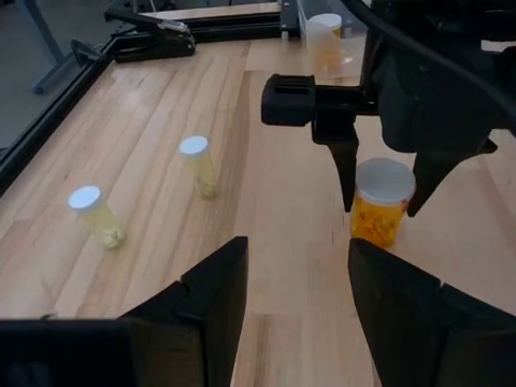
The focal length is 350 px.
To withdraw sideways from the round white cap seen at column 196, row 144, should the gripper move to the left or to the right?
(A) right (B) left
A
Determine whether a 30 cm forward translation of the gripper leaves the fingertips short of the point level with the round white cap seen at column 196, row 144.
(A) No (B) Yes
A
The round white cap seen at column 196, row 144 is the target. Which way does the bottle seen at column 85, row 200 have to move in the image to reach it, right or left?
(A) right (B) left
A
After a forward step of 23 cm, would the gripper's fingertips sit beyond the bottle?
(A) No (B) Yes
B
